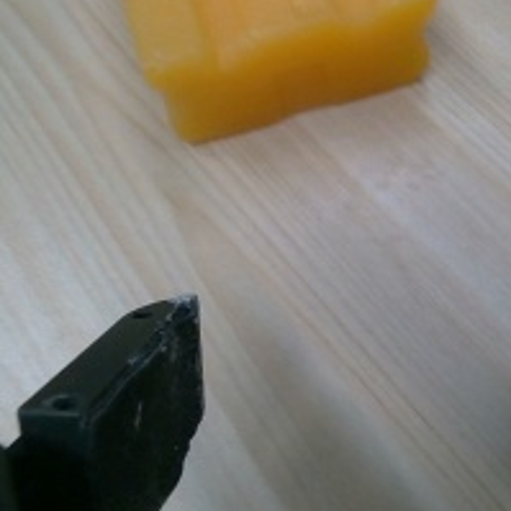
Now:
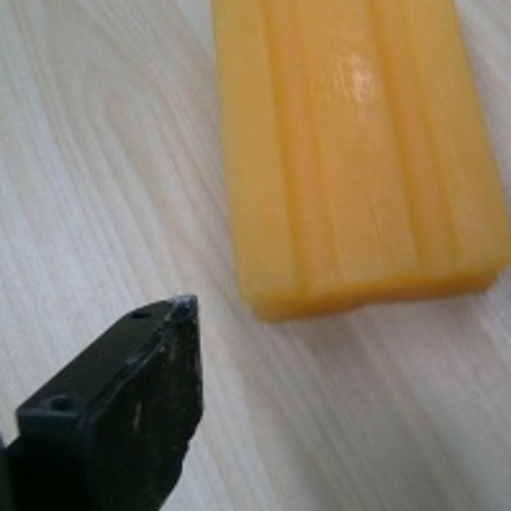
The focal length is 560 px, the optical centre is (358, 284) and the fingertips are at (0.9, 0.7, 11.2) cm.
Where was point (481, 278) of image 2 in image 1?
[409, 49]
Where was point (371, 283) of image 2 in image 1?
[286, 41]
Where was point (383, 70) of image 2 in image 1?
out of view
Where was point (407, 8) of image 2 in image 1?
out of view
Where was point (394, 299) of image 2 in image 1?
[324, 97]
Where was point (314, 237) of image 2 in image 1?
[218, 6]
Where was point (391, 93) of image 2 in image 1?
out of view
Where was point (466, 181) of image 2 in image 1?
out of view
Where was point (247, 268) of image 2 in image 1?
[147, 37]
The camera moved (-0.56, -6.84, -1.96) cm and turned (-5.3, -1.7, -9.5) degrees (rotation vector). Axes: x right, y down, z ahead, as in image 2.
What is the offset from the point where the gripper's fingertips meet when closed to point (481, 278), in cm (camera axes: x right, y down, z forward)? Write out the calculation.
Match in image 1: (409, 49)
Lens distortion: small
With the camera's turn undone = (409, 49) rotated by (5.3, 1.7, 9.5) degrees = (473, -2)
Disparity in y = -2 - 278 = -280 px
Pixels from centre = -2 - 284 = -286 px
Depth = (focal length · move down - pixels from centre · move ahead) / disparity = (560 · (-6.84) - (-286) · (-1.96)) / (-280) = (-3830.4 - 560.56) / (-280) = -4390.96 / (-280) = 15.7 cm
Right of the camera = (x - centre x) · depth / focal length = (481 - 358) · 15.7 / 560 = 3.4 cm
Down from the camera = (y - centre y) · depth / focal length = (278 - 284) · 15.7 / 560 = -0.2 cm
Offset = (right, down, depth) - fingertips = (3.4, -0.2, 15.7) - (0.9, 0.7, 11.2) = (2.5, -0.9, 4.5) cm
Between the fingers? no
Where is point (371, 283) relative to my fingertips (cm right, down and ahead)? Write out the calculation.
Match in image 1: (286, 41)
Lens distortion: small
With the camera's turn undone = (286, 41) rotated by (5.3, 1.7, 9.5) degrees = (347, -30)
Disparity in y = -30 - 283 = -313 px
Pixels from centre = -30 - 284 = -314 px
Depth = (focal length · move down - pixels from centre · move ahead) / disparity = (560 · (-6.84) - (-314) · (-1.96)) / (-313) = (-3830.4 - 615.44) / (-313) = -4445.84 / (-313) = 14.2 cm
Right of the camera = (x - centre x) · depth / focal length = (371 - 358) · 14.2 / 560 = 0.3 cm
Down from the camera = (y - centre y) · depth / focal length = (283 - 284) · 14.2 / 560 = 0.0 cm
Offset = (right, down, depth) - fingertips = (0.3, 0.0, 14.2) - (0.9, 0.7, 11.2) = (-0.6, -0.7, 3.0) cm
Between the fingers? no
